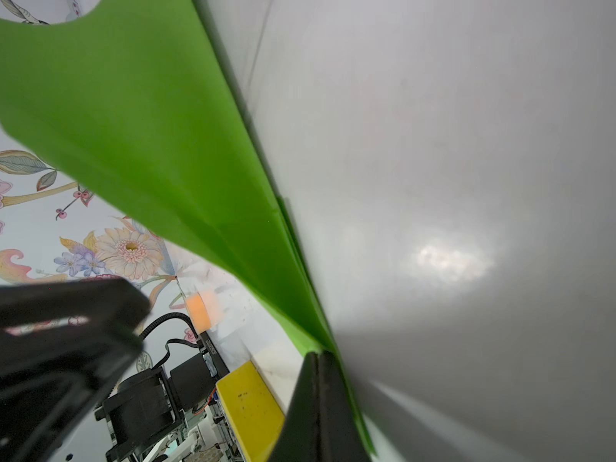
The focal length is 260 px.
**Question:** Estimate how far from the lens the spot at pixel (172, 281) is. Use millimetres. No need to be exact. Spell it out.
**Answer:** six hundred eighty-nine millimetres

**Question:** Depth to the small yellow block, please. Use millimetres. No need to be exact. Spell it out.
**Answer:** one hundred ninety millimetres

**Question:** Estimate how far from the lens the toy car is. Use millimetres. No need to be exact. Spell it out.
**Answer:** not in the image

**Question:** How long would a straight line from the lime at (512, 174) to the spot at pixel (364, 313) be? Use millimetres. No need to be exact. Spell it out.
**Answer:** not in the image

